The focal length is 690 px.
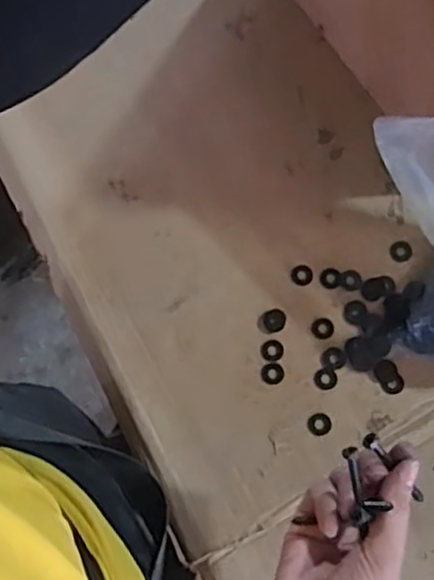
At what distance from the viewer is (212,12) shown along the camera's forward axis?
2.194 ft

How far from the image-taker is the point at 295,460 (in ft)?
1.837

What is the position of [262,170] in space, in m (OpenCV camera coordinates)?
(0.043, -0.108, 0.629)

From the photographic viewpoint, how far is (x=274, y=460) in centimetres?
56.1

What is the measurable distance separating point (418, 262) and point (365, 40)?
0.198 metres

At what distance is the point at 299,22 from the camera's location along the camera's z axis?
2.157 feet

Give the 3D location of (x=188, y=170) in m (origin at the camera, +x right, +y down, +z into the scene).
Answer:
(-0.024, -0.107, 0.630)

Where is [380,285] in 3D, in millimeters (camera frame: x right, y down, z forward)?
(144, -3, 596)

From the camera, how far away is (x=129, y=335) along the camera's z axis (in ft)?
1.949

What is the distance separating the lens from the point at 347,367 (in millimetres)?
580

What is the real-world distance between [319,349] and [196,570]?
0.668 ft

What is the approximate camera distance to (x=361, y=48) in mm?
611

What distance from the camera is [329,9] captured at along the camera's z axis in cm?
63.3

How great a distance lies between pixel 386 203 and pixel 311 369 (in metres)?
0.165

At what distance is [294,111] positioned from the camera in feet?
2.106
